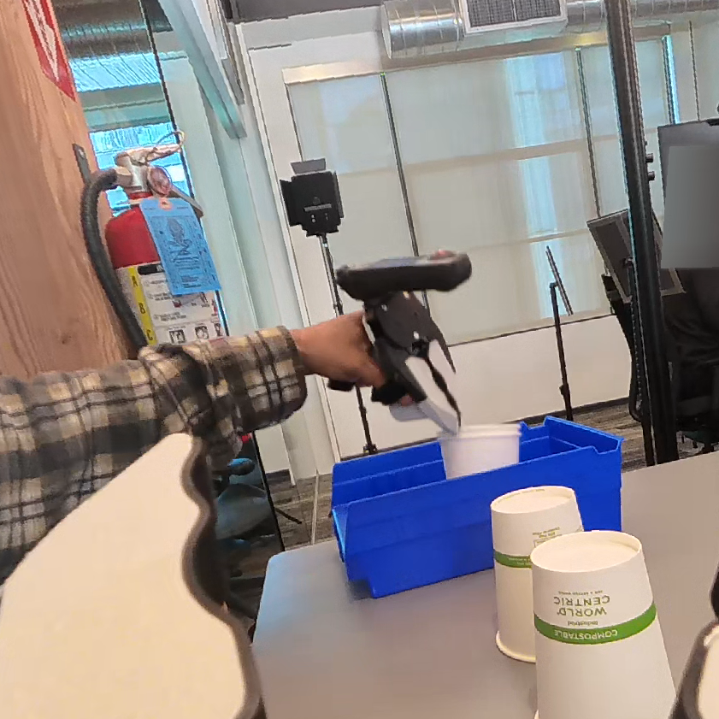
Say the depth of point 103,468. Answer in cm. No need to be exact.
60 cm.

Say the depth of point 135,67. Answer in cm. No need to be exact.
453 cm.

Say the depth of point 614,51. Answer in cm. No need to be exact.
146 cm.

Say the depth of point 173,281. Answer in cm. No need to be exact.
89 cm.

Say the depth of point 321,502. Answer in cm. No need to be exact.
434 cm.

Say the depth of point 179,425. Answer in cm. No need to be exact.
62 cm.

